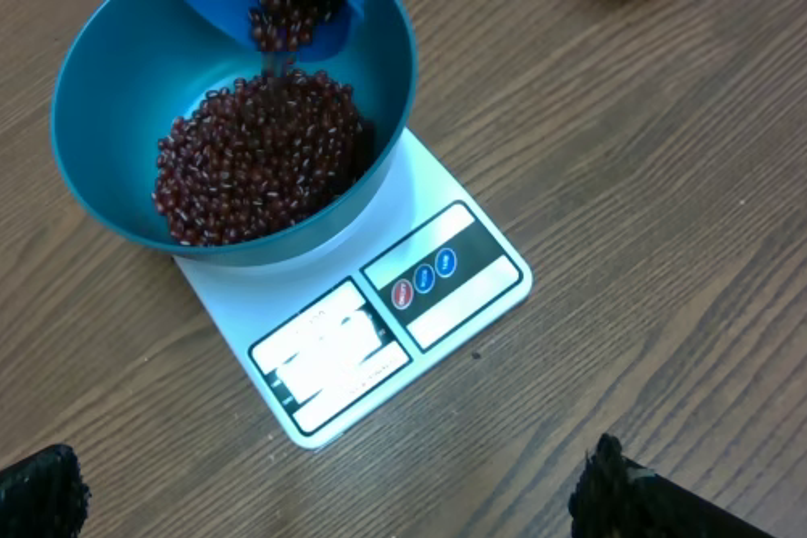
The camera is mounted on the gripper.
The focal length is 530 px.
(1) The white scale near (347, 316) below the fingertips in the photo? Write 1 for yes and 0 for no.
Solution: 0
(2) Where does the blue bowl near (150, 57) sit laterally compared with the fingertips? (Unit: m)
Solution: 0.101 left
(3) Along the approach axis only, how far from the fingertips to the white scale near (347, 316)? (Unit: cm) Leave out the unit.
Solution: 17.0
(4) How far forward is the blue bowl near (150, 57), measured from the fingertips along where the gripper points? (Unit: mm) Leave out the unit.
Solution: 234
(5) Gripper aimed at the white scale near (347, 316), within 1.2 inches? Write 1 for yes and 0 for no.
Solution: 0
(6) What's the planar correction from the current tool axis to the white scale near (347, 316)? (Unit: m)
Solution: 0.004 right, then 0.060 down
